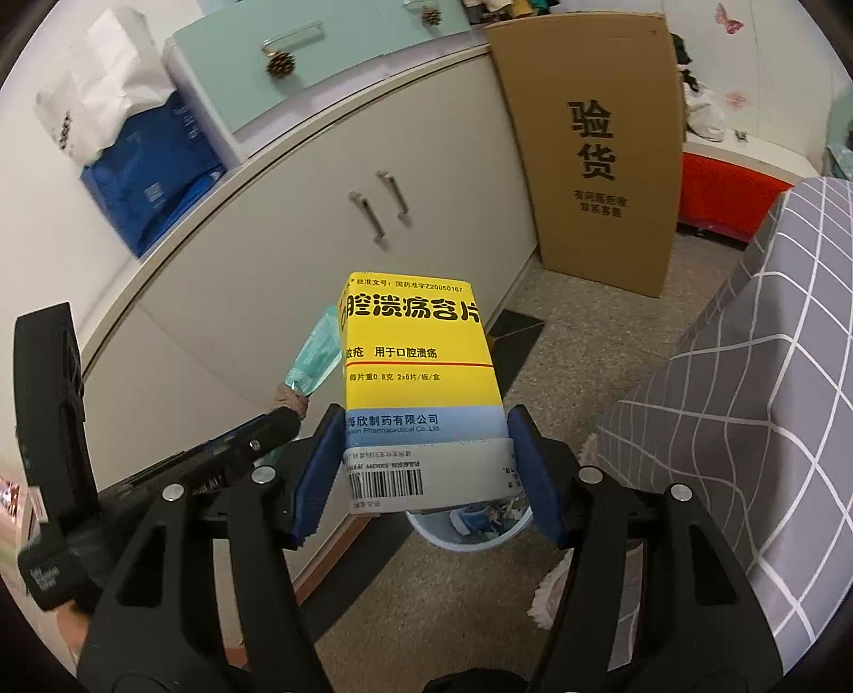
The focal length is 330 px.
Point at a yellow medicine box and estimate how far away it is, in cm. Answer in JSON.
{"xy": [418, 384], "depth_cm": 11.0}
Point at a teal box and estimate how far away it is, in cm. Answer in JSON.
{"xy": [315, 351], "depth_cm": 20.1}
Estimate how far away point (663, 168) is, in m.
0.575
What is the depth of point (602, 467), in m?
0.350
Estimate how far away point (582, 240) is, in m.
0.915
